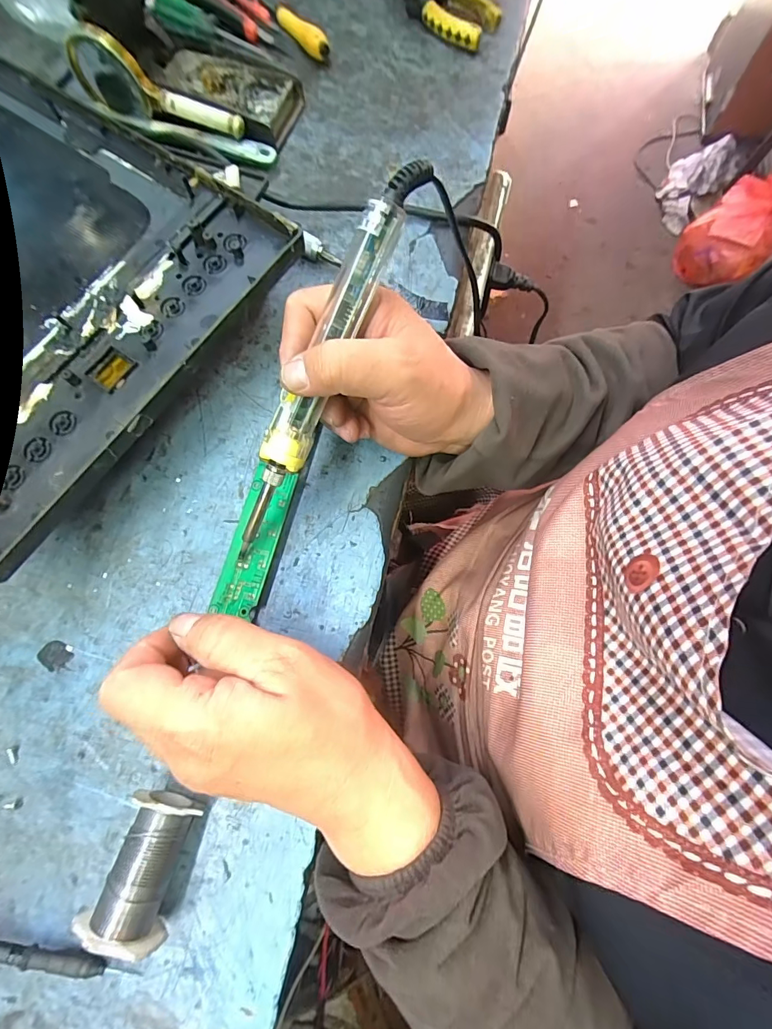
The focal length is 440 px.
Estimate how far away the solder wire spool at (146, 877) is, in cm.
23.6
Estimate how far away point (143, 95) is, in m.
0.354
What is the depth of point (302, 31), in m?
0.413
